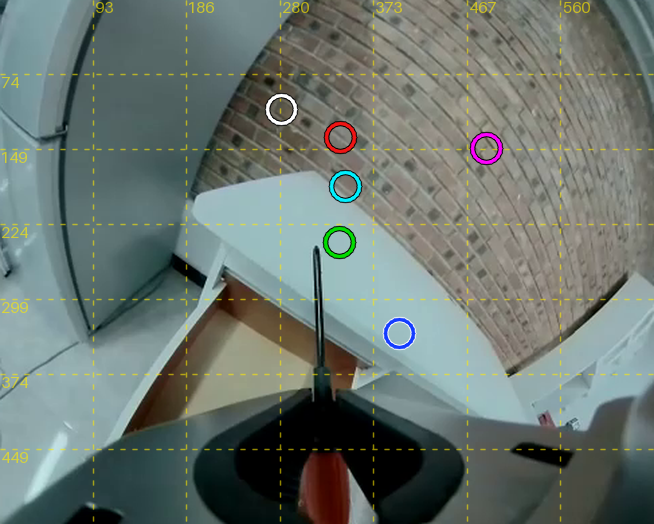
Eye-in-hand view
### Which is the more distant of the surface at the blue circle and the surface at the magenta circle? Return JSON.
{"value": "surface at the magenta circle"}

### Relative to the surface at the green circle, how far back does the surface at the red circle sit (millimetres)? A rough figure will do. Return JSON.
{"value_mm": 305}

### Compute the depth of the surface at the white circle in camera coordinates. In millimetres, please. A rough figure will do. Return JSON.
{"value_mm": 610}

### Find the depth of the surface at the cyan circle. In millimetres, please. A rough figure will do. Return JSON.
{"value_mm": 711}

